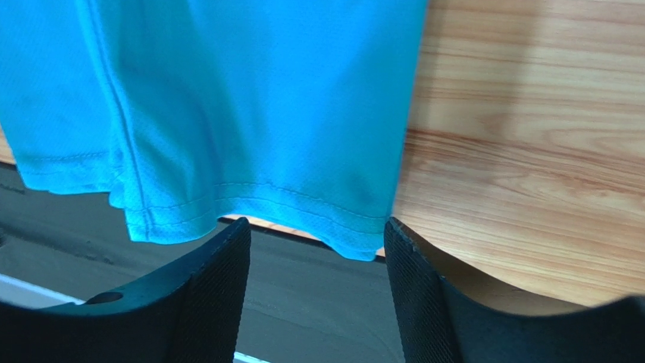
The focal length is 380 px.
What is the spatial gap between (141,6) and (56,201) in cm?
16.4

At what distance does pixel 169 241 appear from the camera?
142 millimetres

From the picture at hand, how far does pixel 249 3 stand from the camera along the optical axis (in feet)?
0.414

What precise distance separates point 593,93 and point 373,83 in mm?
67

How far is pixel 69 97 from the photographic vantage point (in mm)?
171

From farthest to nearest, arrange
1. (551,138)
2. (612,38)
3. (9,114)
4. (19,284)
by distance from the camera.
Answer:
(19,284) > (9,114) > (551,138) > (612,38)

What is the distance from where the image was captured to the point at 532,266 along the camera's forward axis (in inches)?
6.25

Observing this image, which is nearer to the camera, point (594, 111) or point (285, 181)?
point (594, 111)

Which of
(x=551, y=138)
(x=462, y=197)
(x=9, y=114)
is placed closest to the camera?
(x=551, y=138)

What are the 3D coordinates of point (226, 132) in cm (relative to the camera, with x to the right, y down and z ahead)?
(-3.8, -1.9, 15.1)

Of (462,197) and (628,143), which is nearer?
(628,143)

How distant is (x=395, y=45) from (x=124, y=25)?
86 millimetres

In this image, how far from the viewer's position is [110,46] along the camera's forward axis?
11.8 centimetres

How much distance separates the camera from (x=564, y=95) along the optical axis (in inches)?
4.67

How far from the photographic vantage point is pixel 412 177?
15.2cm

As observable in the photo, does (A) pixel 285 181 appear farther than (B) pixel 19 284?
No

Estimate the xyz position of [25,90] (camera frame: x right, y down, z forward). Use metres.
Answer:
(-0.134, -0.041, 0.171)

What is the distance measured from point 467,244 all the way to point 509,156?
0.045 metres

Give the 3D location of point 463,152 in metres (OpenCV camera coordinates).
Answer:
(0.051, -0.011, 0.139)

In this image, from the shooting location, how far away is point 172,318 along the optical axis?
0.073 metres

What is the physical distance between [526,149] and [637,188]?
3.8 centimetres

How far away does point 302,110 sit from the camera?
14.1 cm

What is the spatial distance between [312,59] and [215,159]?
0.184 feet
